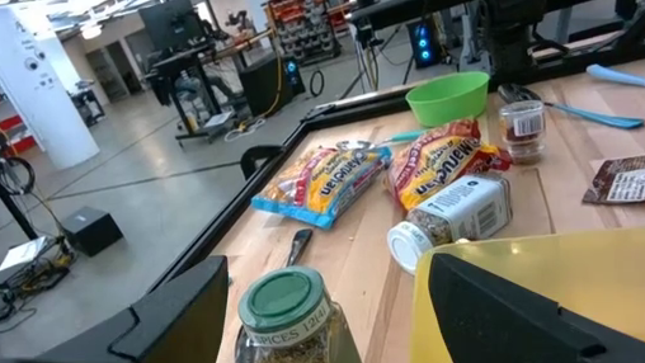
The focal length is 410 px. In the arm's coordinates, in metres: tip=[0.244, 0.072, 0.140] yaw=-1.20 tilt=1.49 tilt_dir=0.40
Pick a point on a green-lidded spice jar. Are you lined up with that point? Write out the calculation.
Green-lidded spice jar: pixel (291, 340)
Where the gripper would land if it went straight down: below the image
Offset right in the image ≈ -0.038 m
Offset up in the image ≈ 0.060 m
Image right, in the arm's axes = (cos(yaw), sin(yaw)) = (cos(-1.20), sin(-1.20)) = (0.362, -0.932)
Image up, in the arm's axes = (-sin(yaw), cos(yaw)) = (0.932, 0.362)
Move = offset right × image right + offset up × image up = -0.038 × (0.362, -0.932) + 0.060 × (0.932, 0.362) = (0.042, 0.057) m
Goal = tip + move = (0.244, 0.072) + (0.042, 0.057) = (0.286, 0.129) m
Length of the move = √(0.042² + 0.057²) = 0.071 m
Lined up (within 0.02 m)? 0.071 ≥ 0.02, so no
